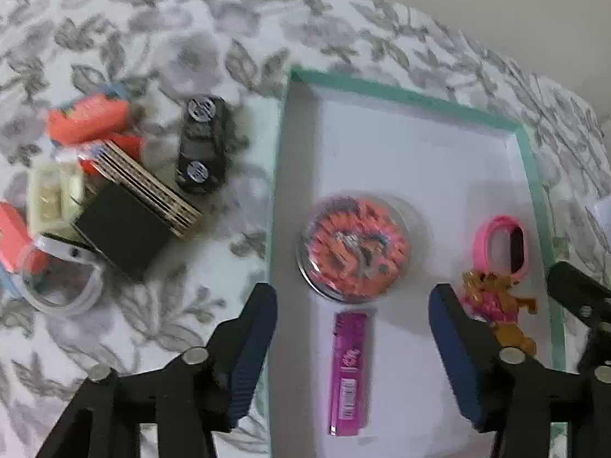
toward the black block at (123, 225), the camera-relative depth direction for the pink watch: closer
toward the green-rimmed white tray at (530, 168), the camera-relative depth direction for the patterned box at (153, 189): farther
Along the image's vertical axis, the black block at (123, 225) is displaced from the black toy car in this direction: down.
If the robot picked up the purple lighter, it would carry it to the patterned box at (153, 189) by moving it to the left in the frame.
